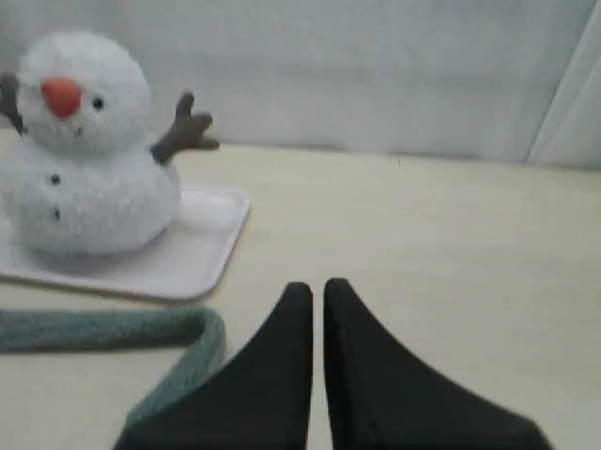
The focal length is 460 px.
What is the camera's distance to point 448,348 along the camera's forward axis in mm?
382

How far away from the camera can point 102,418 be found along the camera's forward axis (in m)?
0.308

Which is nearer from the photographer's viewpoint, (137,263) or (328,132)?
(137,263)

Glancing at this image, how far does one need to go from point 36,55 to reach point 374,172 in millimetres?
438

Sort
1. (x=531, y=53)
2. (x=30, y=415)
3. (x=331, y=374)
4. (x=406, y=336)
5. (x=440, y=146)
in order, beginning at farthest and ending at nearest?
(x=440, y=146) → (x=531, y=53) → (x=406, y=336) → (x=30, y=415) → (x=331, y=374)

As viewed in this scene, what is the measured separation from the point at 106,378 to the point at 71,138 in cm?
18.3

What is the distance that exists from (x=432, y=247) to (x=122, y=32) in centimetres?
49.3

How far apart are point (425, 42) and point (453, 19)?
0.043m

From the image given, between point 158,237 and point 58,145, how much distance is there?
0.146 m

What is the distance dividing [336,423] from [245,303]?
0.321 m

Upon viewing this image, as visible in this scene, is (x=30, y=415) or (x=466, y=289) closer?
(x=30, y=415)

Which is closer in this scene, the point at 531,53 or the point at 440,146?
the point at 531,53

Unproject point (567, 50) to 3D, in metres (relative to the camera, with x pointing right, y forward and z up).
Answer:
(0.357, 0.622, 0.207)

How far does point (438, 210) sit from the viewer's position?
57.6cm

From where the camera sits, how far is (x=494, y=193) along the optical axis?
627 mm

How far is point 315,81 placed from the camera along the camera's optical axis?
0.658m

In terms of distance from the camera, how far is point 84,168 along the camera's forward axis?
0.381 meters

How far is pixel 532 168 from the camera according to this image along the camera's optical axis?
707 millimetres

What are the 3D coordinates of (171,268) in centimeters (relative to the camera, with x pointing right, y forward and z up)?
(-12.2, 44.3, -6.0)

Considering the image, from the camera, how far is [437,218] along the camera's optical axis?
0.558 metres

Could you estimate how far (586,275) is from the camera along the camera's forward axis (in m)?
0.483

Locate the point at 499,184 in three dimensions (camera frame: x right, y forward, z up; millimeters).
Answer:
(280, 654, 30)

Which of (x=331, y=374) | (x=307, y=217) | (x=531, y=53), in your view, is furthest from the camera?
(x=531, y=53)
